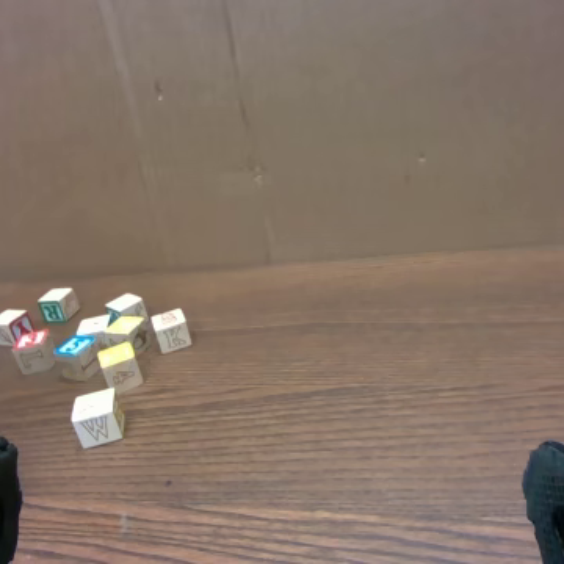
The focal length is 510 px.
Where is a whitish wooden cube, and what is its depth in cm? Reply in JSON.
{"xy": [97, 415], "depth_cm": 37.9}
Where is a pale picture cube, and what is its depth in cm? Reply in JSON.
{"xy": [60, 303], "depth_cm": 58.6}
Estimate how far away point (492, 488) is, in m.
0.30
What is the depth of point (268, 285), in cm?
60.3
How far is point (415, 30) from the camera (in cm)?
51.7
